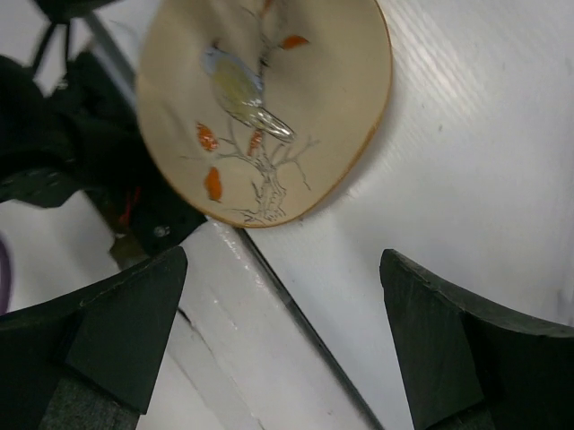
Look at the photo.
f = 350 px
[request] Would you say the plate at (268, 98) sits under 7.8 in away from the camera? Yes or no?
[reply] No.
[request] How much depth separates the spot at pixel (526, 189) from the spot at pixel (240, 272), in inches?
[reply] 3.1 in.
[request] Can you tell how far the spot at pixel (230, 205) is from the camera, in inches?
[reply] 10.9 in.
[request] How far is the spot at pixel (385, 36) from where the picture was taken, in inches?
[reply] 8.7 in.
